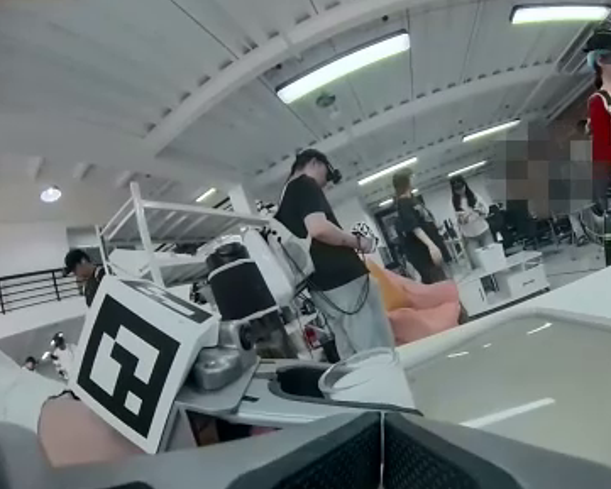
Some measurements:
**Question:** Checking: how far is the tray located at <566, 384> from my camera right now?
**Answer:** 103 mm

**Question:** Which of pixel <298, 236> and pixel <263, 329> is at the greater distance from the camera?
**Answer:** Pixel <298, 236>

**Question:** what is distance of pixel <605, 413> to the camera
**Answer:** 61 mm

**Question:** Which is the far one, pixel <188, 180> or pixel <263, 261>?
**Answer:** Pixel <188, 180>

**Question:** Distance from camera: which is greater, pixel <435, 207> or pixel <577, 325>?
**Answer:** Pixel <435, 207>

